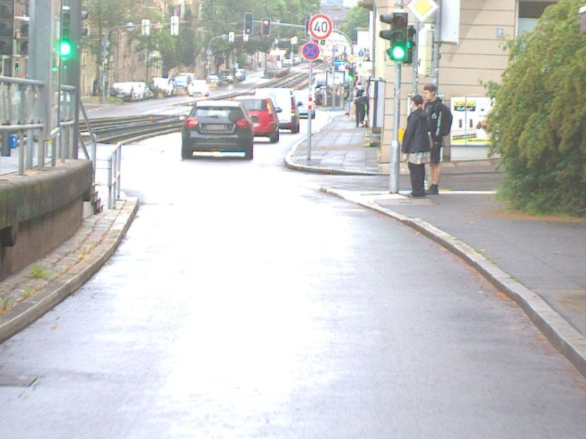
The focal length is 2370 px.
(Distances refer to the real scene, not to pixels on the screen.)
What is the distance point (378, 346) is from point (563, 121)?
55.9ft

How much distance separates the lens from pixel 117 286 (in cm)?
2097

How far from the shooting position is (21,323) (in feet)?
53.0

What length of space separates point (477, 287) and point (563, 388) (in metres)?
7.92

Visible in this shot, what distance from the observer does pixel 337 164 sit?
50.8m

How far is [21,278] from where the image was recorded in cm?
1978

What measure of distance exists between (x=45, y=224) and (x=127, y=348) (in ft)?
19.8

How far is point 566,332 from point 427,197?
71.7ft

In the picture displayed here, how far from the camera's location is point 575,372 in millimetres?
14436

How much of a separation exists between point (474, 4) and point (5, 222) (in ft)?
86.8

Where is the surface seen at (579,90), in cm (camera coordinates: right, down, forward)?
(384, -172, 3168)

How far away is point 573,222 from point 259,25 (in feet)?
76.1

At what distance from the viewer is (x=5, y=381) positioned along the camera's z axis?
1367 centimetres

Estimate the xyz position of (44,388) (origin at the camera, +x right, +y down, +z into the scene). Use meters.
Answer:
(-1.39, 0.94, 13.32)

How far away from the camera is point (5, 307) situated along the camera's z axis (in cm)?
1635

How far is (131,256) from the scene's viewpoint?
24615 millimetres

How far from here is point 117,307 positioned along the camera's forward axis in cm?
1880

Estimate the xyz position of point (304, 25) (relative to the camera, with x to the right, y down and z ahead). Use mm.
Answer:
(257, -4338, 53440)
